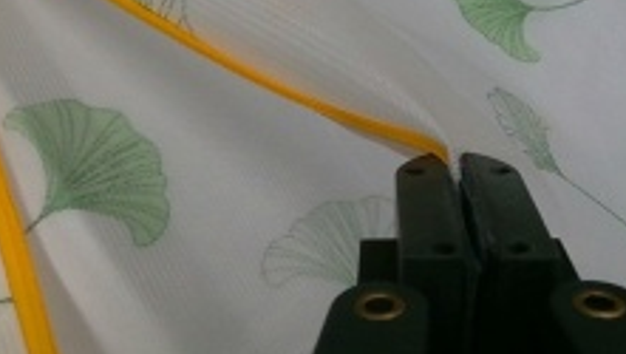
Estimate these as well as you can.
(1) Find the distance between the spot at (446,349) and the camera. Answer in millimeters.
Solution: 76 mm
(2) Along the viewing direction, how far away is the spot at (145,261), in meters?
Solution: 0.167 m
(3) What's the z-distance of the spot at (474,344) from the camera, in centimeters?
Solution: 7.9 cm
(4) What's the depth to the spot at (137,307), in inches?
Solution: 6.3 in
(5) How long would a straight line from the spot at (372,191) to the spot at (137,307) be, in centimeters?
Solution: 7.1 cm
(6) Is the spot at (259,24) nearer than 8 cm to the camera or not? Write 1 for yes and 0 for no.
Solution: 0
